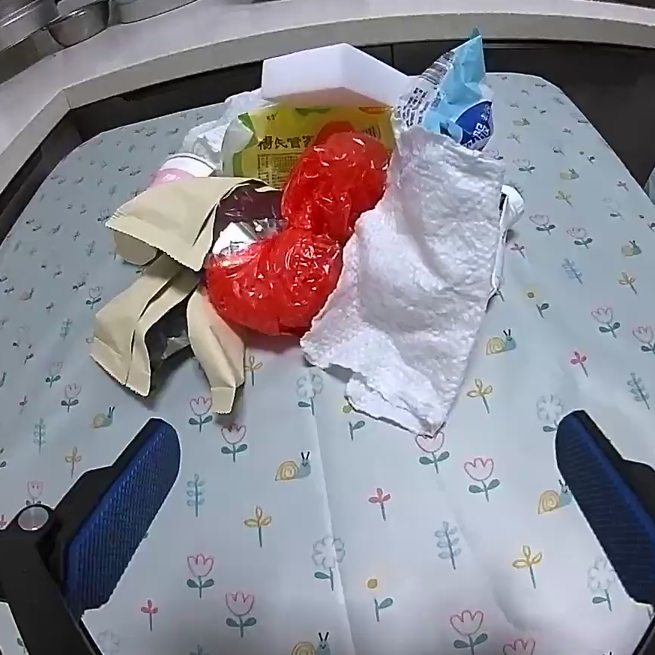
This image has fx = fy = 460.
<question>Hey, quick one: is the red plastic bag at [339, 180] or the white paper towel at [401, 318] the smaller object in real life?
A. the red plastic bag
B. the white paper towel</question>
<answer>A</answer>
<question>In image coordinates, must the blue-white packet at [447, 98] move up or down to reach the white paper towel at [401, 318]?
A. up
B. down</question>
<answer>B</answer>
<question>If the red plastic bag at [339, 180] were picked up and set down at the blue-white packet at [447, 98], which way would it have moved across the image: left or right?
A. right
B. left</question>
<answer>A</answer>
